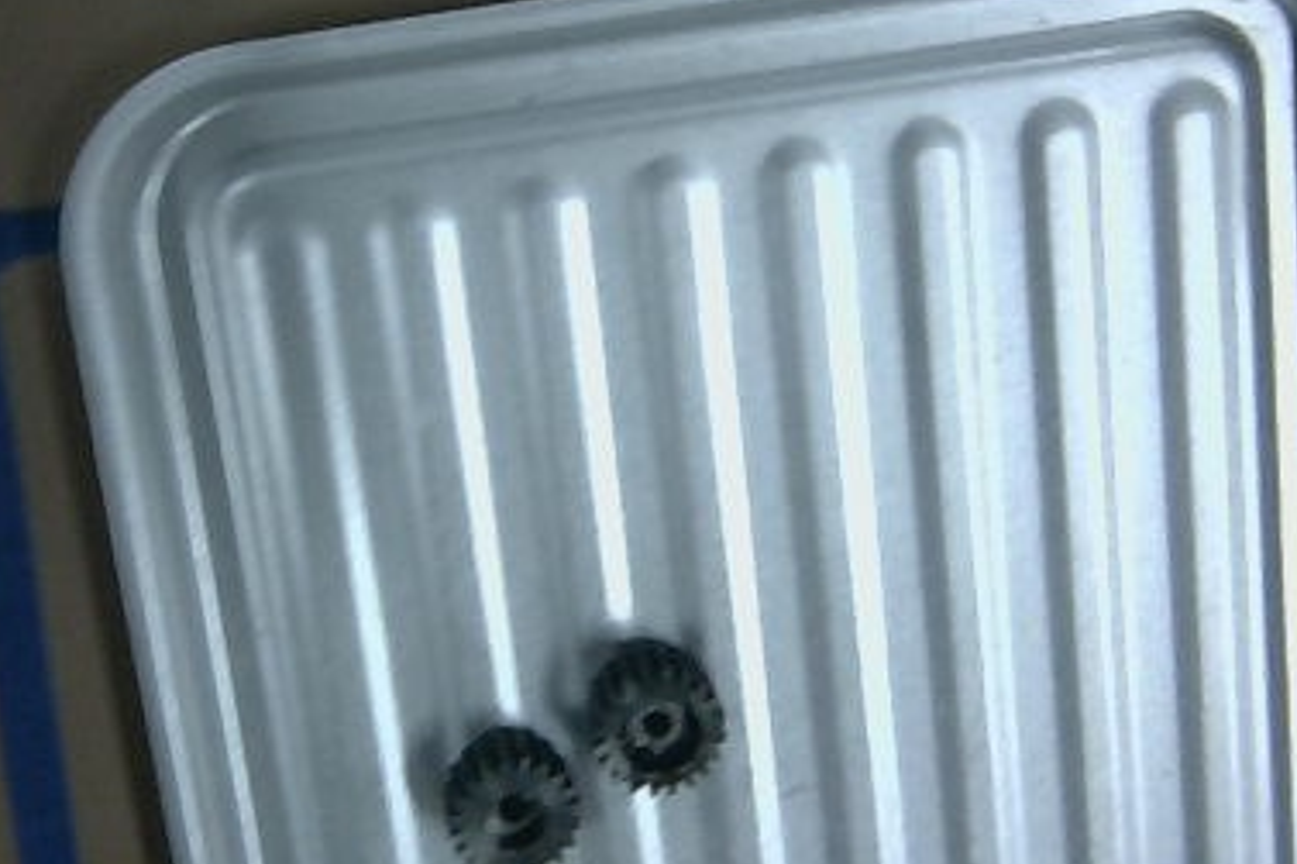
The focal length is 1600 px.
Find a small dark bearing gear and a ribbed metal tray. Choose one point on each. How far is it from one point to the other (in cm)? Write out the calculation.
Small dark bearing gear: at (510, 796), depth ~ 26.2 cm
Ribbed metal tray: at (909, 332), depth ~ 25.6 cm
Gap in the image plane ~ 9.9 cm
Depth gap = 26.2 - 25.6 = 0.6 cm
Distance = sqrt(gap in the image plane**2 + depth gap**2) = sqrt(9.9**2 + 0.6**2) = 9.9 cm
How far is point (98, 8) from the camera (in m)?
0.241
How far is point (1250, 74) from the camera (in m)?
0.250
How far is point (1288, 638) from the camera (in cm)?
27.0
